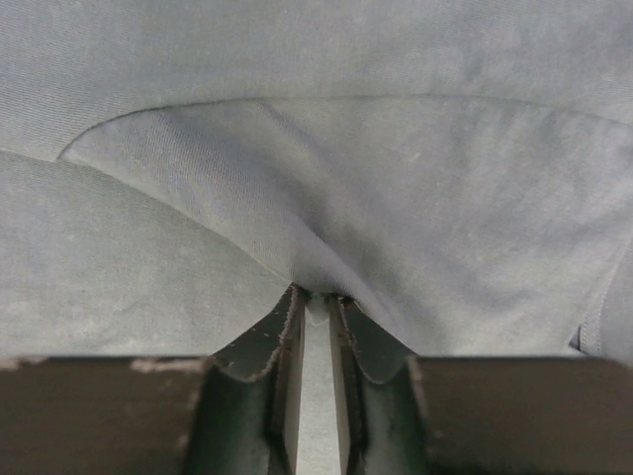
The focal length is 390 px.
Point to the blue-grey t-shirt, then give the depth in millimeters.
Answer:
(326, 168), 137 millimeters

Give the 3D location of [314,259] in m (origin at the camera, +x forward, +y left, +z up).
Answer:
(0.139, 0.002, -0.006)

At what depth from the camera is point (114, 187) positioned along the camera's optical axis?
0.13m

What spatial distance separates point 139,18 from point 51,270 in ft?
0.30

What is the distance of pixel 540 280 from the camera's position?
16.2 centimetres

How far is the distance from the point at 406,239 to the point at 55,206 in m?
0.12

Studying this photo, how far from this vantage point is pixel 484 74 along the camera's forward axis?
130 mm

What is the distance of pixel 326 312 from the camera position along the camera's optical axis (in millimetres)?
155

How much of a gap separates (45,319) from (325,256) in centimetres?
10.6

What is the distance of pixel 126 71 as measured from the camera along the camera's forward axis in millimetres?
118

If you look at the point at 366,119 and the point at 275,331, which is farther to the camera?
the point at 366,119

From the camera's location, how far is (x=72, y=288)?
0.460ft

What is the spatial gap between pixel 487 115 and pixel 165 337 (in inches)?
5.77

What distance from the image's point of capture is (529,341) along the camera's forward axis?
0.17 m

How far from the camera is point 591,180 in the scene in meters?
0.15

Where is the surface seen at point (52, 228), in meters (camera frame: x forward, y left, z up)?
(0.133, 0.093, 0.005)

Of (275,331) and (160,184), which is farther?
(160,184)
